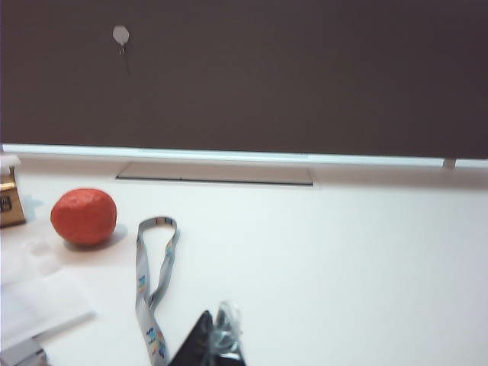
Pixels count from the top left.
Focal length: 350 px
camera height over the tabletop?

246mm.

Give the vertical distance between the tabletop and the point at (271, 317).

0mm.

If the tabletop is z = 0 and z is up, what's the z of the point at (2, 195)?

48mm.

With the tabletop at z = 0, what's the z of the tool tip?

175mm.

